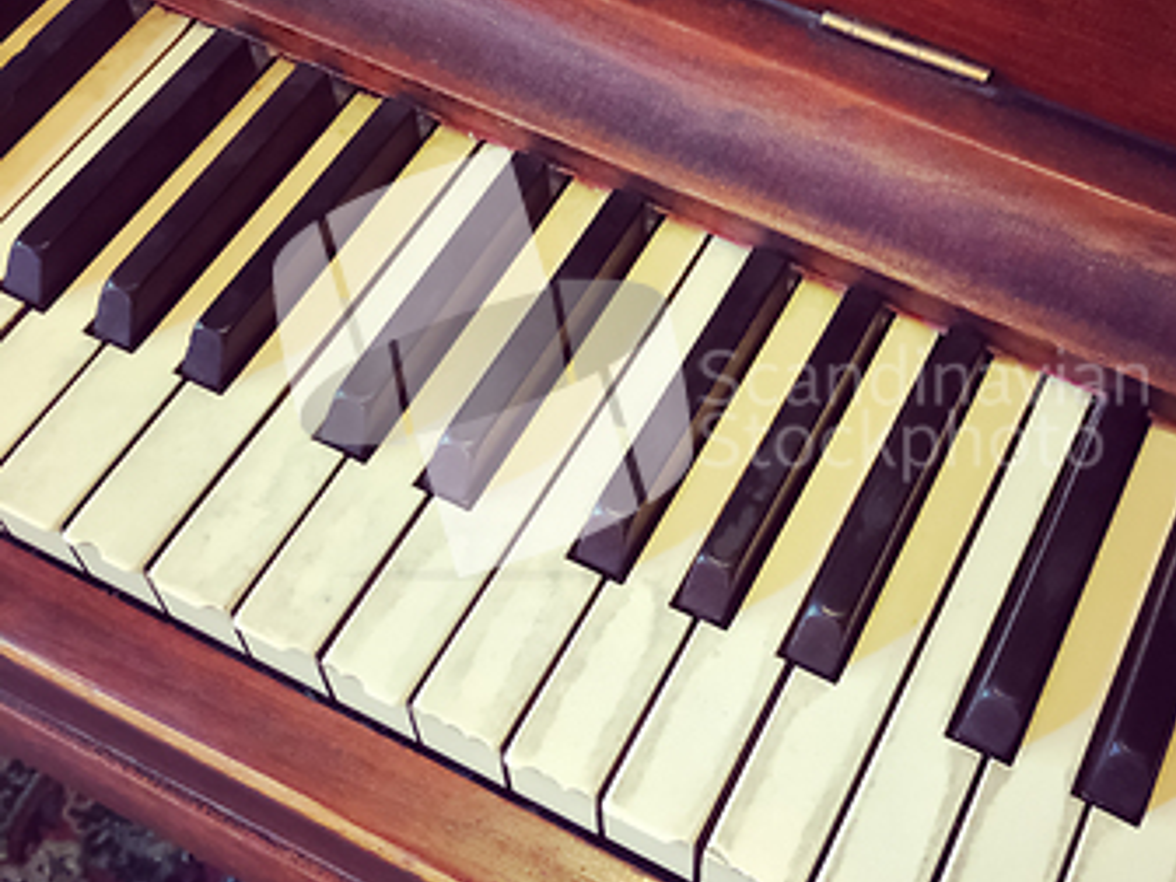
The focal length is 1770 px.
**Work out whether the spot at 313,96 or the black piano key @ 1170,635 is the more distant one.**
spot at 313,96

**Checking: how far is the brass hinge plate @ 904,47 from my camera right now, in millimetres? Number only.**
401

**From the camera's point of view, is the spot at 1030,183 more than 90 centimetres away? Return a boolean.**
False

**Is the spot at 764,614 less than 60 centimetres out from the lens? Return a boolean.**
True

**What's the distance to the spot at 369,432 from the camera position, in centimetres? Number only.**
42.7

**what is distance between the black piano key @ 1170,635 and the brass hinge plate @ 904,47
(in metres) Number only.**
0.144

